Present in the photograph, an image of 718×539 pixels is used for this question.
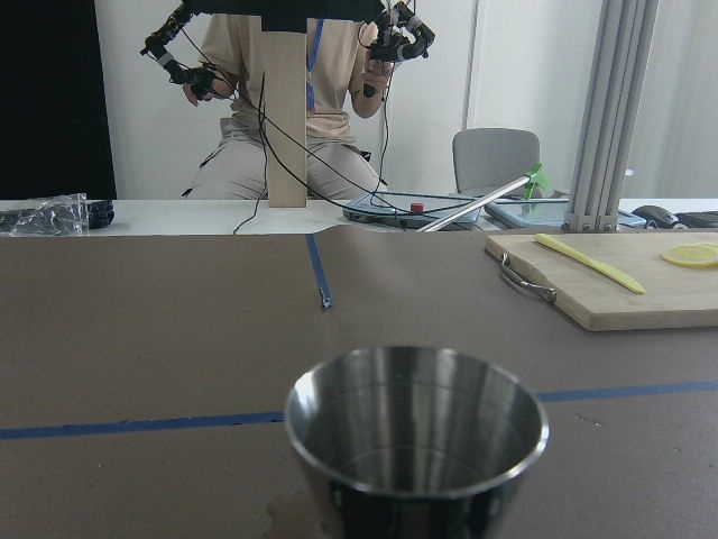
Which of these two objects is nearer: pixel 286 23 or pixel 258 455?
pixel 258 455

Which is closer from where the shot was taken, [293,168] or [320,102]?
[293,168]

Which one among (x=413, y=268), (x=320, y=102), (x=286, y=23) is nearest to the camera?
(x=413, y=268)

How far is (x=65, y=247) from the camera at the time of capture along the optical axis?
0.608 m

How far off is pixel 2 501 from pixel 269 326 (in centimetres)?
21.8

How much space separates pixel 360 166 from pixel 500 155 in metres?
0.948

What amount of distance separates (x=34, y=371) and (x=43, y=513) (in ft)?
0.476

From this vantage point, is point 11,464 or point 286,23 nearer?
point 11,464

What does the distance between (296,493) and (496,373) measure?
0.374 feet

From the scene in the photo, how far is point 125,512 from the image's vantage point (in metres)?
0.241

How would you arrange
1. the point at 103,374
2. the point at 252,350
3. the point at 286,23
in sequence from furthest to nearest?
the point at 286,23
the point at 252,350
the point at 103,374

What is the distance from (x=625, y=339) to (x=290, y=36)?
1.012 metres

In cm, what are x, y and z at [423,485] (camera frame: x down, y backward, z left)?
(9.3, -22.9, -2.8)

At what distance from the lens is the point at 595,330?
0.436 m

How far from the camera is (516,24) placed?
2537 millimetres

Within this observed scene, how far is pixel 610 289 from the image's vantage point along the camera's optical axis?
488 millimetres

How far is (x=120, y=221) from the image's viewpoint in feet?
3.667

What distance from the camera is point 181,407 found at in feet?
1.053

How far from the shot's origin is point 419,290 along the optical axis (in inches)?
20.31

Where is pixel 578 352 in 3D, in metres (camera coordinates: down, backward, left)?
(0.062, -0.404, -0.169)

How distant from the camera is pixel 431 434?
235mm

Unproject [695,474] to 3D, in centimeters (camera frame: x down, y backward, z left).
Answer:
(10.8, -27.7, -17.9)

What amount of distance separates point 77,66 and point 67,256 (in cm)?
196.5
